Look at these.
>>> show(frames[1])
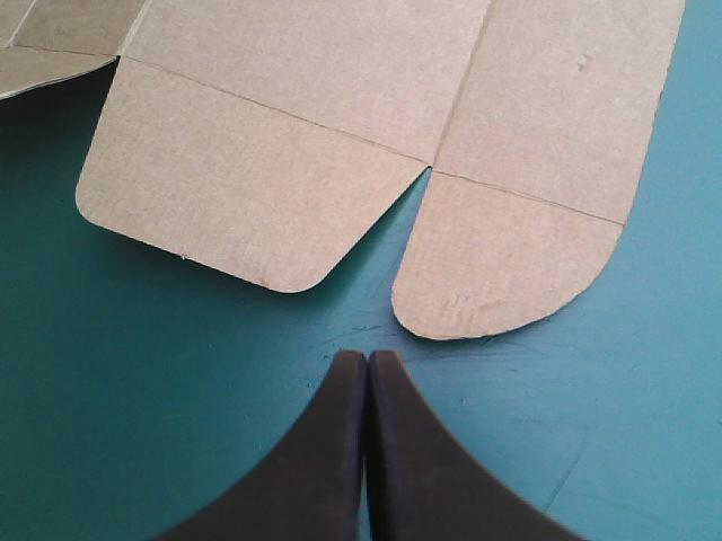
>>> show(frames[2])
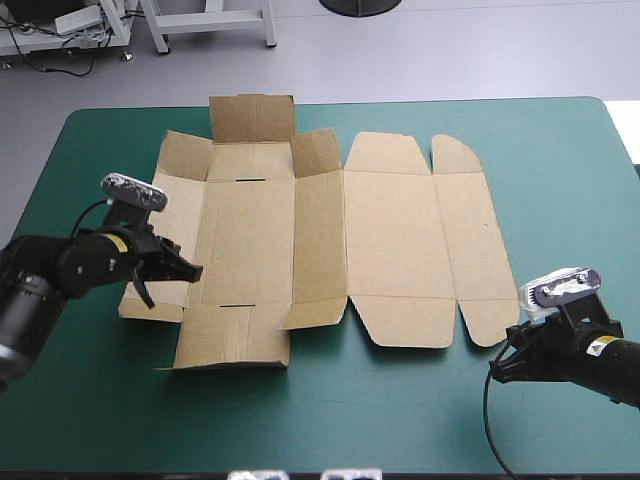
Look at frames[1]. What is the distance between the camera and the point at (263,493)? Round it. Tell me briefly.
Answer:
The depth is 7 cm.
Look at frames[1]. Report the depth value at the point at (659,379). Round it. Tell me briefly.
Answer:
It's 23 cm away.
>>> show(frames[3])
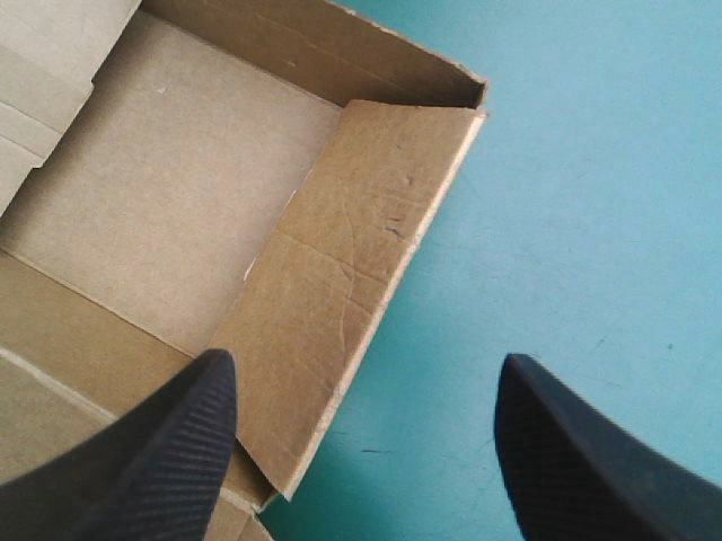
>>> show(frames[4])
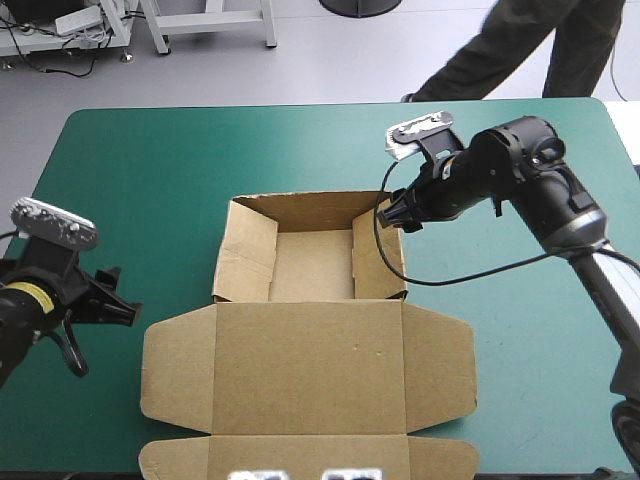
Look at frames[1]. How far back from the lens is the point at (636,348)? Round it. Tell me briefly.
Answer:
About 24 cm.
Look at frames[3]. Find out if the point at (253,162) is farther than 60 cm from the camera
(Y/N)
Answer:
N
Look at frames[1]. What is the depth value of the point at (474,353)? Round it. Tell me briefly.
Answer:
I'd say 24 cm.
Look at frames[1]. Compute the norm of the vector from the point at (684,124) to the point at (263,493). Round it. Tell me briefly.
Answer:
They're about 27 cm apart.
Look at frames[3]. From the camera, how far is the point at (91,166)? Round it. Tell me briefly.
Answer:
33 cm or so.
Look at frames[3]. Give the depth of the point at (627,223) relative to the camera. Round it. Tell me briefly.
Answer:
32 cm or so.
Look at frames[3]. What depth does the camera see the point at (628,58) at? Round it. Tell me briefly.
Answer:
About 33 cm.
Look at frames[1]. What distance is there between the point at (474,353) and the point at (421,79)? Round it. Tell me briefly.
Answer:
Looks like 14 cm.
